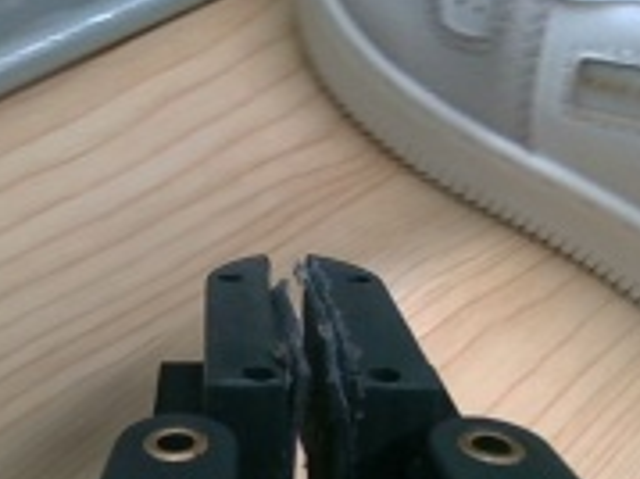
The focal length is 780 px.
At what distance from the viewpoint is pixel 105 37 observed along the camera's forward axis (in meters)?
0.180

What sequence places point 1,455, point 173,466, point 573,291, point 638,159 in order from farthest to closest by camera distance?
point 573,291, point 638,159, point 1,455, point 173,466

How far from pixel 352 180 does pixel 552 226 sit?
0.042m

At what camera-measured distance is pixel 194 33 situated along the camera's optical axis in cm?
19.4

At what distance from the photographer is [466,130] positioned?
6.40 inches

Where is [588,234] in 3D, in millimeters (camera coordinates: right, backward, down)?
(52, -163, -1)

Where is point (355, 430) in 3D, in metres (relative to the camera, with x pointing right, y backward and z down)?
(0.003, -0.075, 0.018)

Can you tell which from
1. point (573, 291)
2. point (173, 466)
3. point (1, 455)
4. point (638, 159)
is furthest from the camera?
point (573, 291)

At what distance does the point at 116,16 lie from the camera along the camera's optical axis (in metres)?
0.182

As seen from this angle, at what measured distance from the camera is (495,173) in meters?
0.164

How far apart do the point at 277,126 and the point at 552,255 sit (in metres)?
0.066

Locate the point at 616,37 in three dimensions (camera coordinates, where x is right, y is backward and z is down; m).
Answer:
(0.050, -0.143, -0.034)

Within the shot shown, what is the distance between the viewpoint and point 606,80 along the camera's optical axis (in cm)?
14.5

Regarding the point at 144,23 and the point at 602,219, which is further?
the point at 144,23

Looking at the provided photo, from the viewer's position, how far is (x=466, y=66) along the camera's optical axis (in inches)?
6.26

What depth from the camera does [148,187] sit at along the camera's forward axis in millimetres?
163

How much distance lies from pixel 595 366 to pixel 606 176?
37 millimetres

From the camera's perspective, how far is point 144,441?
0.066 meters

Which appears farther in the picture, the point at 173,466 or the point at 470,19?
the point at 470,19

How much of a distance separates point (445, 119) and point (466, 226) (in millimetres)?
24

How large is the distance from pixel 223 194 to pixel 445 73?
0.051 m

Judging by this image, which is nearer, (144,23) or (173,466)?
(173,466)

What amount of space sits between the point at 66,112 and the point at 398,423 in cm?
12.4
